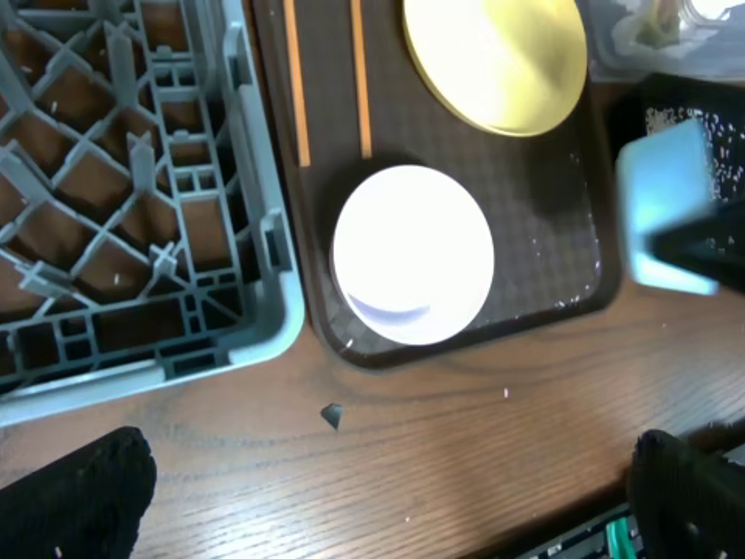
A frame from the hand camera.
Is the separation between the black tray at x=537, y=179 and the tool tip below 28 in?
yes
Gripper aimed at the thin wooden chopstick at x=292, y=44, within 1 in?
no
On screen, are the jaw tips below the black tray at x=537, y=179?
yes
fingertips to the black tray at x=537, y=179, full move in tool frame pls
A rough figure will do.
14 cm right, 4 cm down and 37 cm forward
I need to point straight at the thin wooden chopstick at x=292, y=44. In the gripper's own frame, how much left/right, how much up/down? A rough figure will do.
6 cm left and 7 cm up
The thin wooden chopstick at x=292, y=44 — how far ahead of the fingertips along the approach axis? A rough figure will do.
32 cm
